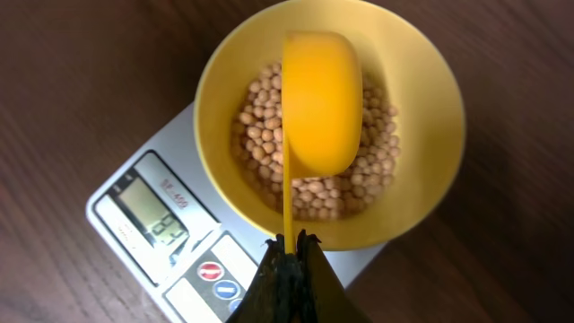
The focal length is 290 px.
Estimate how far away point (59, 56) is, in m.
0.23
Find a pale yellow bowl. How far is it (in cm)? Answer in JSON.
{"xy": [404, 62], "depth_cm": 14.0}
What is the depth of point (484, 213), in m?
0.20
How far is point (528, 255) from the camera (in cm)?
19.5
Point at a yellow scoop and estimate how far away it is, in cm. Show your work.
Location: (321, 88)
Edge pixels: (283, 142), (359, 142)
Span in pixels = 359 - 283 = 76 px
Physical span ≈ 2.9 cm
Depth = focal length · physical span / span in pixels = 290 · 2.9 / 76 = 11.1 cm
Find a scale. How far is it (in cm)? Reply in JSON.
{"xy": [190, 249], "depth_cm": 17.6}
